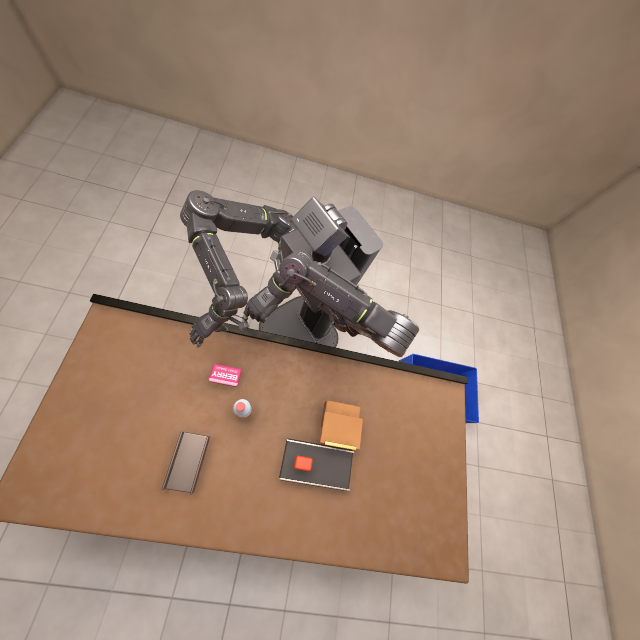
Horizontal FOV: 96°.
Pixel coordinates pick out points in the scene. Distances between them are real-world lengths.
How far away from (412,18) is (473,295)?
77.76 inches

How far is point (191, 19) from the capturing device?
6.319ft

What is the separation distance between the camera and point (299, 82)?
216.2 centimetres

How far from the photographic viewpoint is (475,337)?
2412 mm

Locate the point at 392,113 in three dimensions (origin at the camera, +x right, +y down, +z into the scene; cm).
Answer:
(56.7, -161.4, 225.0)

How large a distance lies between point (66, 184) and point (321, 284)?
2.644 m

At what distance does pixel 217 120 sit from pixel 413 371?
2709mm

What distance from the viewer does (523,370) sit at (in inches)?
94.03

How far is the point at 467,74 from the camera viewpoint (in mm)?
1947

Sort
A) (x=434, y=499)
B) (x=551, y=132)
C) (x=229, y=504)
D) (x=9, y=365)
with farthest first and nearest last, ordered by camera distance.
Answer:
(x=551, y=132), (x=9, y=365), (x=434, y=499), (x=229, y=504)

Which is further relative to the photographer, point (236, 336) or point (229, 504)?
point (236, 336)

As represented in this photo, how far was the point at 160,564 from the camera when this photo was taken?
153.7 centimetres

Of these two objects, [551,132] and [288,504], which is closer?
[288,504]

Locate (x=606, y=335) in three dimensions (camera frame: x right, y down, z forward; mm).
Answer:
(2241, 121, 2252)

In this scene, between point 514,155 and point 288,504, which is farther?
point 514,155

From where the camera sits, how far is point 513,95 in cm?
201.1

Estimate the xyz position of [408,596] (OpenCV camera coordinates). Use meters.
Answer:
(0.521, 1.629, 1.696)

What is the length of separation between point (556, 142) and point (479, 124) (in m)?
0.626

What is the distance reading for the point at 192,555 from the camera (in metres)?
1.575

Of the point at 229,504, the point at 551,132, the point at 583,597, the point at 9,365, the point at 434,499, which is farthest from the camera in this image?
the point at 551,132

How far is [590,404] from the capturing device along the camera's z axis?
2.252 metres

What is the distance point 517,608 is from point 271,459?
6.658ft

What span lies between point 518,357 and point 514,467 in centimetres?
86.6
